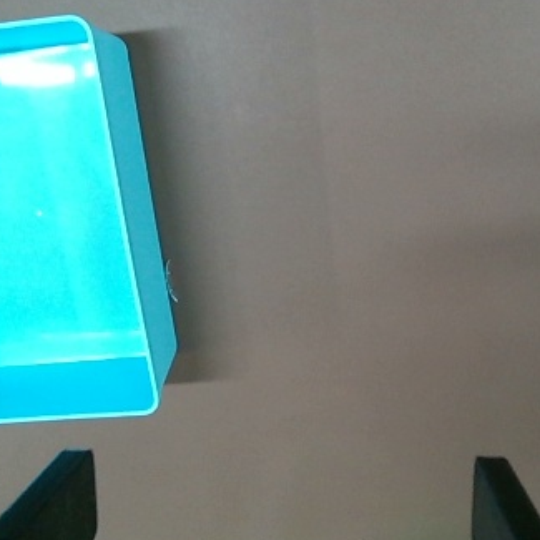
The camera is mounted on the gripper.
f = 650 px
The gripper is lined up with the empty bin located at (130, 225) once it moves 0.150 metres left and 0.050 metres up.
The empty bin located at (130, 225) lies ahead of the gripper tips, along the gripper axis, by 0.366 metres.
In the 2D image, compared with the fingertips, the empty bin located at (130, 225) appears higher.
